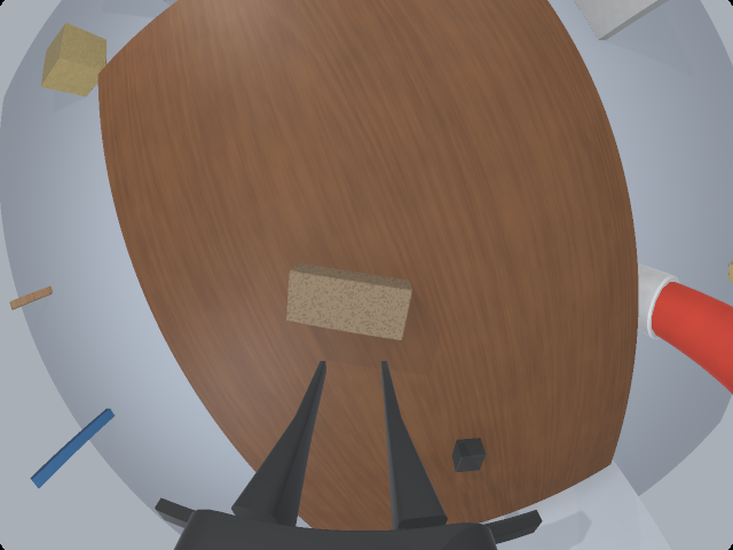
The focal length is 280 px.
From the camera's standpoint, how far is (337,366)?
28.1cm

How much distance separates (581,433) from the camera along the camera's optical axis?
0.292 m

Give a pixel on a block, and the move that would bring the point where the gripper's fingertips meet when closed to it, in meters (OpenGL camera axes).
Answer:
(469, 455), offset (0.127, -0.153, -0.098)

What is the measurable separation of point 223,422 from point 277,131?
366mm

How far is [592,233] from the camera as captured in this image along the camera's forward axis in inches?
9.00

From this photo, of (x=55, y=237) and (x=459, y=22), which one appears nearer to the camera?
(x=459, y=22)

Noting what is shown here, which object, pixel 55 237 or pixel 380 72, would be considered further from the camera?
pixel 55 237

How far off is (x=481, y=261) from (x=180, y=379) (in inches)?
74.88

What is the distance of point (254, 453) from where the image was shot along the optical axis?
1.082ft

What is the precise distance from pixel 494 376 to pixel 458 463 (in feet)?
0.383

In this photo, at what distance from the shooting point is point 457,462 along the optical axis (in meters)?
0.276

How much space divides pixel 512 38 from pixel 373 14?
141 mm

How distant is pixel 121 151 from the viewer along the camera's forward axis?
24.0 cm

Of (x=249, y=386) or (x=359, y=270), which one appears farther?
(x=249, y=386)

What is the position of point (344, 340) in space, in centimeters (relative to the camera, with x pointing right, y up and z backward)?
(-2.2, -6.5, -27.3)

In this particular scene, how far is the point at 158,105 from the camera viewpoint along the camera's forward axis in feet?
0.738

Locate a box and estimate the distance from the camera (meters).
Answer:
(348,300), 0.228 meters

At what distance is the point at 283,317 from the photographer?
0.272 meters

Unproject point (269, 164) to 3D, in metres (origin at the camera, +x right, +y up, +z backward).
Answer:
(-0.089, 0.102, -0.237)
